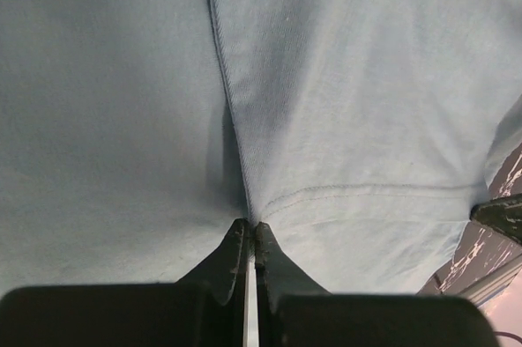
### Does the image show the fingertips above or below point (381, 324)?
above

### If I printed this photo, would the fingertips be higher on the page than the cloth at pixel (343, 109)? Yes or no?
no

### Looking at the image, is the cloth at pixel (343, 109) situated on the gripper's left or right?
right

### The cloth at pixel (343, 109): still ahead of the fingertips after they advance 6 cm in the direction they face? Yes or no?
no

